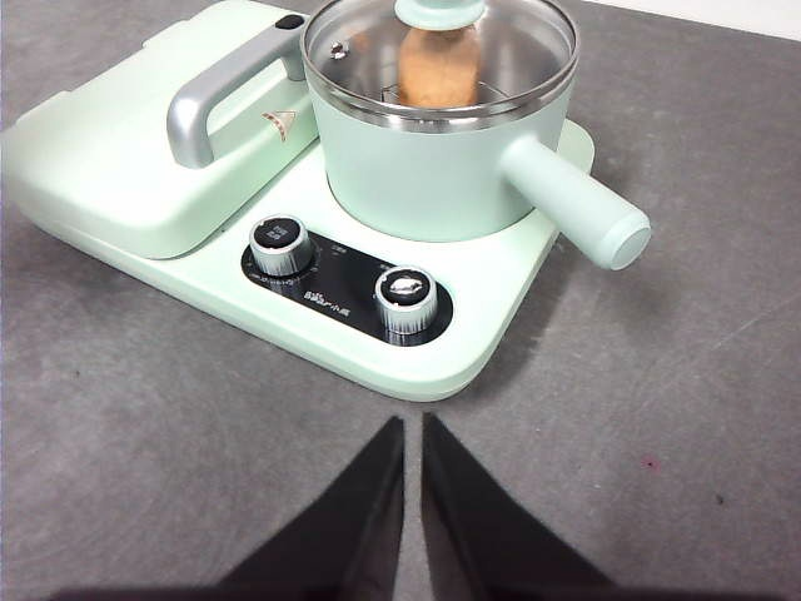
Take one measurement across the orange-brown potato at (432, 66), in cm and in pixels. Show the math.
Actual span ≈ 4.8 cm
Endpoints: (398, 66), (479, 66)
Span in pixels = 479 − 398 = 81 px
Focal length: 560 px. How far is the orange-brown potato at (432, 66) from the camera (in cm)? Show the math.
Distance from the camera = focal length × actual span ÷ span in pixels = 560 × 4.8 ÷ 81 = 33.2 cm
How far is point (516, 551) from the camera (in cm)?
7.2
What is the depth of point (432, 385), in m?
0.291
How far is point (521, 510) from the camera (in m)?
0.081
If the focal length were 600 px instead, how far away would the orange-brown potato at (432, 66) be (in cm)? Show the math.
Distance from the camera = focal length × actual span ÷ span in pixels = 600 × 4.8 ÷ 81 = 35.6 cm
